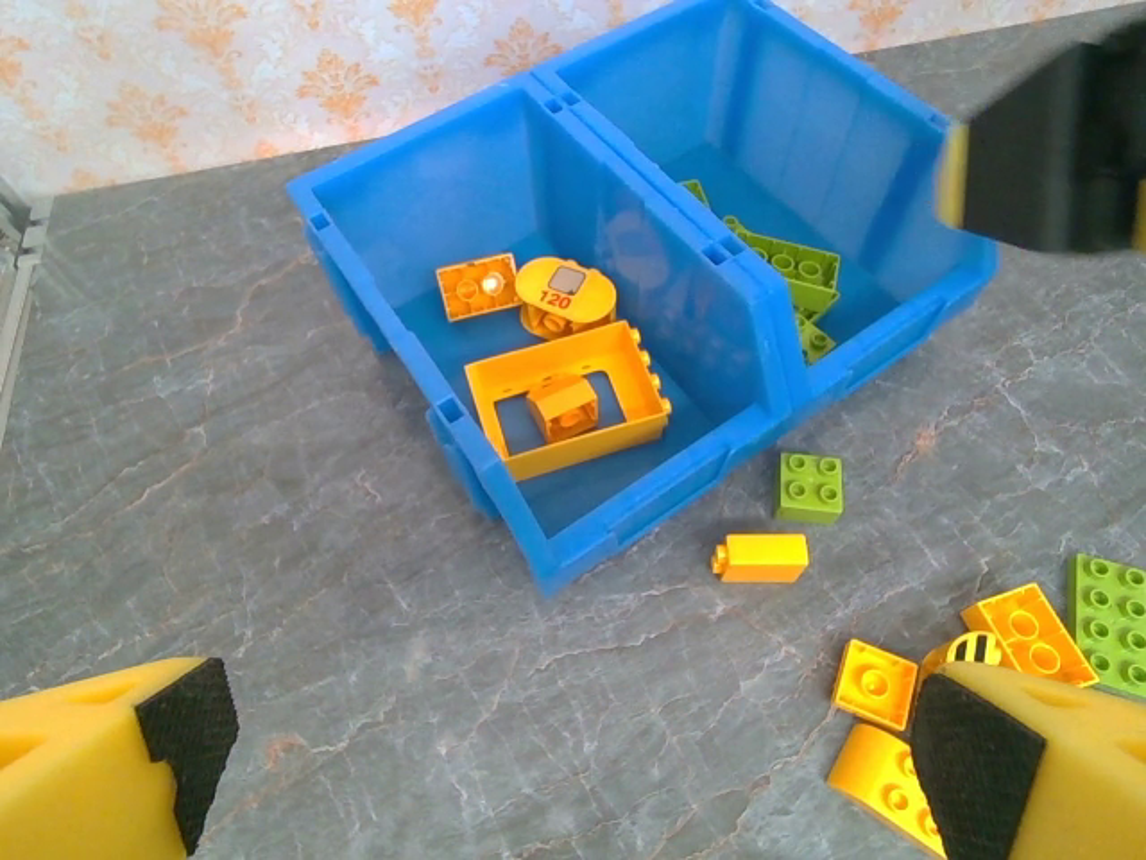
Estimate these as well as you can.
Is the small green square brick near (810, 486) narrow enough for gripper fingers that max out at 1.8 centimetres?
no
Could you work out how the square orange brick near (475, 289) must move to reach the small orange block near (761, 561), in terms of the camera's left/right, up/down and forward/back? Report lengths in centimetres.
15.1 centimetres right; 15.1 centimetres down; 9.7 centimetres back
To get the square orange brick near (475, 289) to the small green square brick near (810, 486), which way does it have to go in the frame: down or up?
down
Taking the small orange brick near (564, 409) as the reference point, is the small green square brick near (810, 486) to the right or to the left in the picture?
right
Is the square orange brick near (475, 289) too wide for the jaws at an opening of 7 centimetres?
no
